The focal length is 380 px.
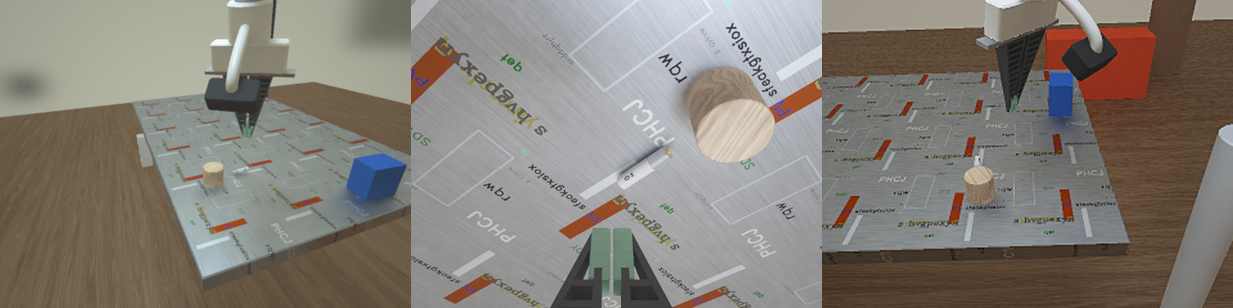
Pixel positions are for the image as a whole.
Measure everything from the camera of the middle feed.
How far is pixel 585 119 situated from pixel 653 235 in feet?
0.43

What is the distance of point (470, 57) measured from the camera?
0.748ft

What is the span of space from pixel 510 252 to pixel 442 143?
0.412 ft

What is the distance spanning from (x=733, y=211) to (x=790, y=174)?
0.05 m

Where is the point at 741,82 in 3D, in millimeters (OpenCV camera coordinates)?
(71, -40, 217)

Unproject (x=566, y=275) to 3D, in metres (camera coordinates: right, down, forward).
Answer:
(-0.048, 0.116, 0.366)

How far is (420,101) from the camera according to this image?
246 mm

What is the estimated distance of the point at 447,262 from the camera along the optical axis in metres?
0.35

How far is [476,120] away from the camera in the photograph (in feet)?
0.84

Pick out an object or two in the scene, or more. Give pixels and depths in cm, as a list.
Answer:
- battery (644, 167): 27.0 cm
- cylinder (728, 115): 20.7 cm

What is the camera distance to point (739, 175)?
288 millimetres

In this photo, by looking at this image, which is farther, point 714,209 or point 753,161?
point 714,209

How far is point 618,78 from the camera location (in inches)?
9.32

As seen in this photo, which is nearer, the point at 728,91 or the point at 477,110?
the point at 728,91

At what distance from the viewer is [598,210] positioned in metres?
0.31

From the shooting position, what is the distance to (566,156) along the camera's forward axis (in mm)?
276

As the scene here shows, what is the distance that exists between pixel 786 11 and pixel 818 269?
0.853 ft

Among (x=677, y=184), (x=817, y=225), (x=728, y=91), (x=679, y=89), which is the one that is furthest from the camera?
(x=817, y=225)
